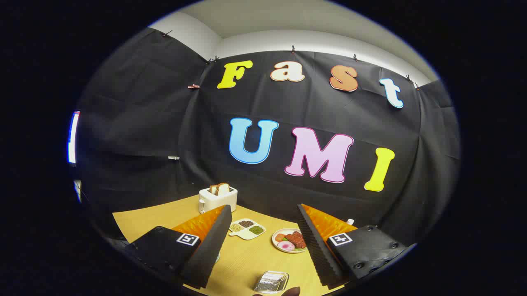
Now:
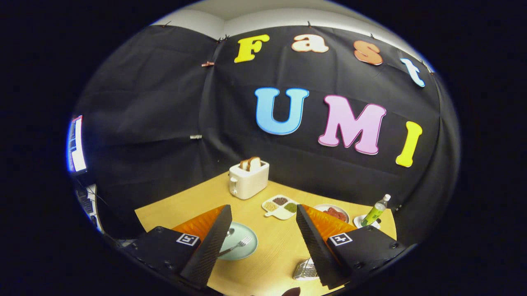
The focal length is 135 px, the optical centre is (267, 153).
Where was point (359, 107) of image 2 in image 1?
[326, 138]
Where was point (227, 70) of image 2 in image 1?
[209, 95]
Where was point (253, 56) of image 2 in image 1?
[234, 83]
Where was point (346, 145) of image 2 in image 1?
[312, 175]
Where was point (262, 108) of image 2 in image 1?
[235, 137]
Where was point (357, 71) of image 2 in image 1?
[329, 100]
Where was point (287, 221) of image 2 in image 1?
[250, 241]
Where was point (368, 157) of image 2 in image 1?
[334, 185]
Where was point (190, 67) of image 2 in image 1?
[177, 87]
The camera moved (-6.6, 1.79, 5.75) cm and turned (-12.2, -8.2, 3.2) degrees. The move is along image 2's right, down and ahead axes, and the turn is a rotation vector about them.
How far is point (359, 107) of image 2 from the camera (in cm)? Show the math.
Match in image 1: (326, 138)
Lens distortion: too large to triangulate
Estimated depth: about 51.7 cm
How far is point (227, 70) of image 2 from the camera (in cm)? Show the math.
Match in image 1: (209, 95)
Lens distortion: too large to triangulate
Estimated depth: about 80.1 cm
